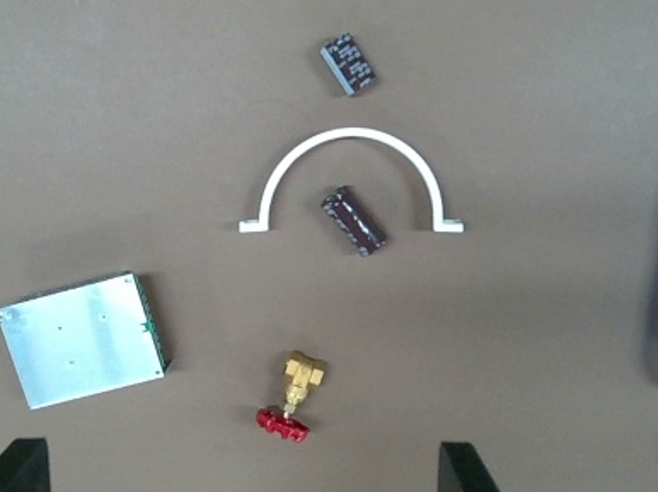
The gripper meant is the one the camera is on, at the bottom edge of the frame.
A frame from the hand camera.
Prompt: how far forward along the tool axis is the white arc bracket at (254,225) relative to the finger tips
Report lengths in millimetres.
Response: 425 millimetres

